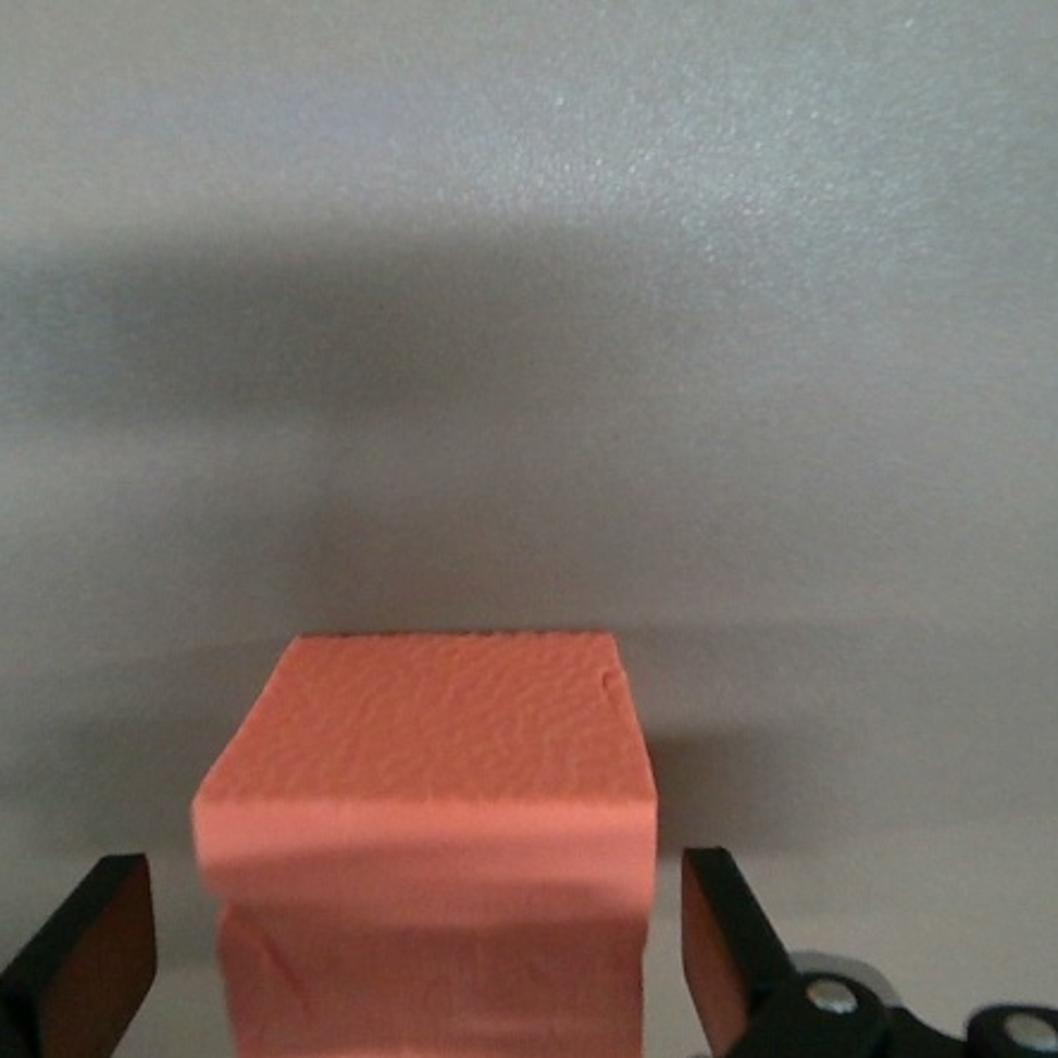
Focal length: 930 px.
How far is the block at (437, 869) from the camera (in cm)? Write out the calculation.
Real span ≈ 6.1 cm
Edges: (201, 869), (654, 869)
Apparent span = 654 − 201 = 453 px
Depth = focal length × real span / apparent span = 930 × 6.1 / 453 = 12.5 cm
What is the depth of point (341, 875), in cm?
12.4
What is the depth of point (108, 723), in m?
0.180
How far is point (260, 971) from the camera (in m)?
0.129
